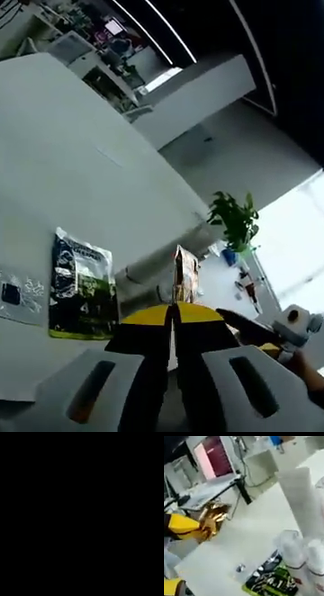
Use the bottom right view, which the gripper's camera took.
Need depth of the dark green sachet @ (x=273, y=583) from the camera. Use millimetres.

roughly 303 mm

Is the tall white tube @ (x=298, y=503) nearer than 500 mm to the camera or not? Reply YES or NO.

YES

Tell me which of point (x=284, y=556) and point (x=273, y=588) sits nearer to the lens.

point (x=284, y=556)

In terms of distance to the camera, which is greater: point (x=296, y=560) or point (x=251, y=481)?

point (x=251, y=481)

